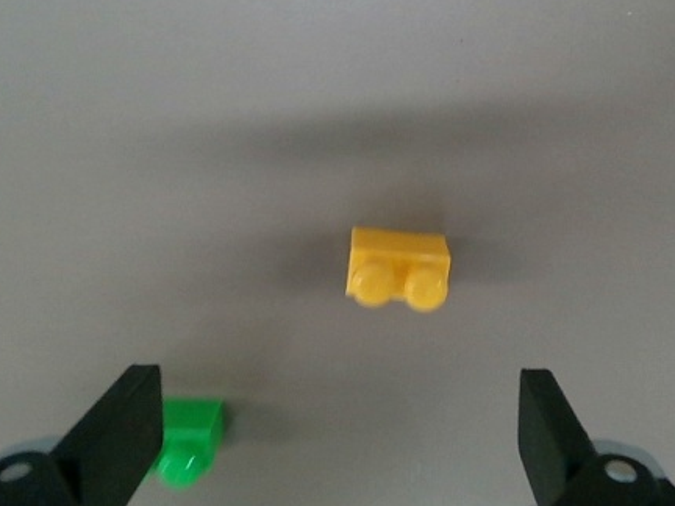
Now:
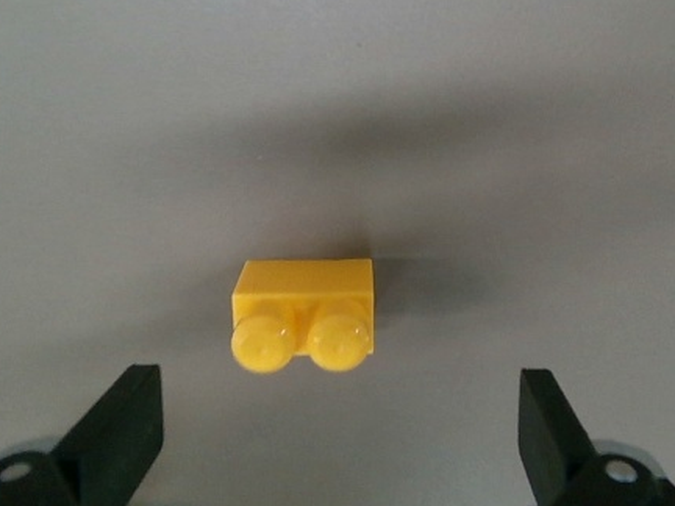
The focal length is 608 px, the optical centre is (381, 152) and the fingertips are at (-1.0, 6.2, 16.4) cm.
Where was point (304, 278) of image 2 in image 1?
[402, 243]
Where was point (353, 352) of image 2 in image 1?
[436, 297]
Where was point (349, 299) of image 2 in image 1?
[434, 261]
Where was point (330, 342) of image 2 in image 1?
[420, 289]
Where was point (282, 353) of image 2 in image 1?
[386, 292]
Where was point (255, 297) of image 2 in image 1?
[368, 252]
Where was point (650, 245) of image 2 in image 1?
[648, 247]
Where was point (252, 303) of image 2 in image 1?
[366, 256]
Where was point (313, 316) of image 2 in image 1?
[408, 270]
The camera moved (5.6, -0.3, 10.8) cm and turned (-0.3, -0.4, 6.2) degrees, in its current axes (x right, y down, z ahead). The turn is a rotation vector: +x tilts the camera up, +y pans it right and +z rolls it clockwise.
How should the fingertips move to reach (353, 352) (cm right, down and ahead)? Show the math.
In image 1: (436, 297)
Lens distortion: small
With the camera's turn undone = (436, 297) rotated by (0.3, 0.4, -6.2) degrees = (455, 287)
Parallax in x = 455 - 353 = 102 px
Pixels from centre = 455 - 381 = 74 px
Depth = (focal length * move right - pixels from centre * move ahead) / parallax = (608 * 5.6 - 74 * 10.8) / 102 = (3404.8 - 799.2) / 102 = 2605.6 / 102 = 25.5 cm
Right of the camera = (x - centre x) * depth / focal length = (353 - 381) * 25.5 / 608 = -1.2 cm
Down from the camera = (y - centre y) * depth / focal length = (352 - 152) * 25.5 / 608 = 8.4 cm
Offset = (right, down, depth) - fingertips = (-1.2, 8.4, 25.5) - (-1.0, 6.2, 16.4) = (-0.2, 2.2, 9.1) cm
Between the fingers? no
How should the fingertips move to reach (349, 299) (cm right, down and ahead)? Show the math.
In image 1: (434, 261)
Lens distortion: small
With the camera's turn undone = (434, 261) rotated by (0.3, 0.4, -6.2) degrees = (450, 251)
Parallax in x = 450 - 349 = 101 px
Pixels from centre = 450 - 381 = 69 px
Depth = (focal length * move right - pixels from centre * move ahead) / parallax = (608 * 5.6 - 69 * 10.8) / 101 = (3404.8 - 745.2) / 101 = 2659.6 / 101 = 26.3 cm
Right of the camera = (x - centre x) * depth / focal length = (349 - 381) * 26.3 / 608 = -1.4 cm
Down from the camera = (y - centre y) * depth / focal length = (299 - 152) * 26.3 / 608 = 6.4 cm
Offset = (right, down, depth) - fingertips = (-1.4, 6.4, 26.3) - (-1.0, 6.2, 16.4) = (-0.4, 0.2, 9.9) cm
Between the fingers? no
